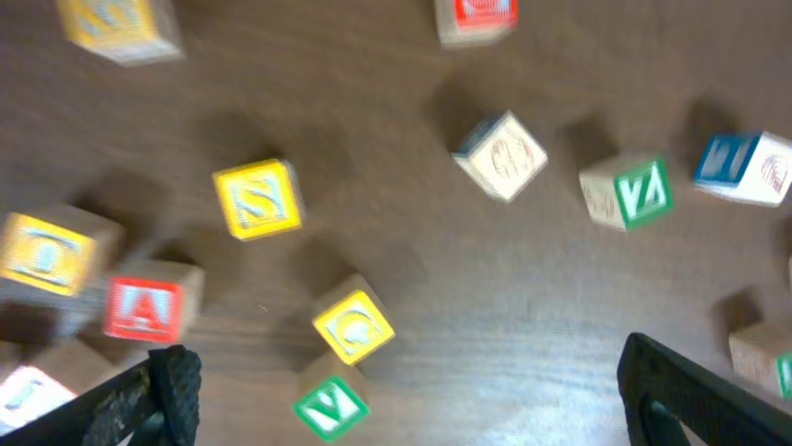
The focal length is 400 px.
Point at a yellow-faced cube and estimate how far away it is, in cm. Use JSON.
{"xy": [256, 186], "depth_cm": 18.4}
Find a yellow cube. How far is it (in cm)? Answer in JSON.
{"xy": [125, 30], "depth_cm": 16.6}
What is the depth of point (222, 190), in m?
0.183
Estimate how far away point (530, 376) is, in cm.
25.8
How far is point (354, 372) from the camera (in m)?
0.230
